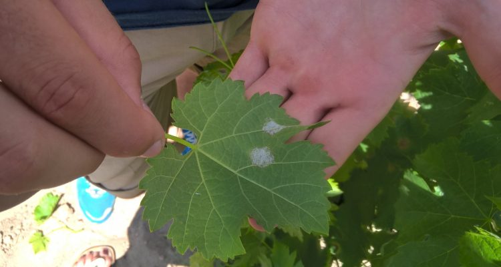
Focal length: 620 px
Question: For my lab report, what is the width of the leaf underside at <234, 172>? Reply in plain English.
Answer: 97mm

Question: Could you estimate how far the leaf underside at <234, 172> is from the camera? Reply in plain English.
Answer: 326mm from the camera.

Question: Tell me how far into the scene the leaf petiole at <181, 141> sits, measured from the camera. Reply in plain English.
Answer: The depth is 323mm.

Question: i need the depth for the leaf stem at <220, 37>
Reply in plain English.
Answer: Depth: 401mm.

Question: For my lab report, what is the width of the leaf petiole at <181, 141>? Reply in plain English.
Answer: roughly 3mm

